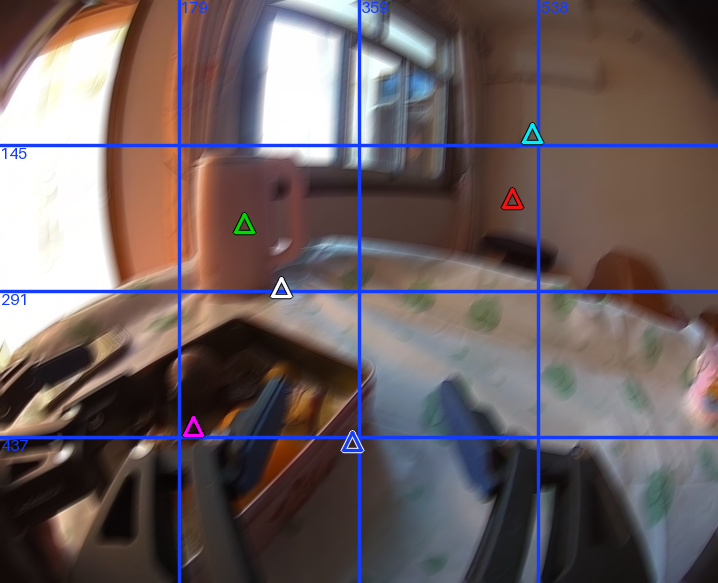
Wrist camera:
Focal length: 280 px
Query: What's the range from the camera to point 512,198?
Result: 202.6 centimetres
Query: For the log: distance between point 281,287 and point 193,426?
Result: 27.5 centimetres
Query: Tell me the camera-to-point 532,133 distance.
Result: 166.5 centimetres
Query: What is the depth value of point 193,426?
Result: 17.3 centimetres
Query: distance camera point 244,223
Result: 34.6 centimetres
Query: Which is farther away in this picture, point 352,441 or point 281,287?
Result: point 281,287
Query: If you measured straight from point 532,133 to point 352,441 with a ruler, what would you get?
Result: 263.7 centimetres
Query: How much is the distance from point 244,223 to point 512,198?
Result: 240.7 centimetres
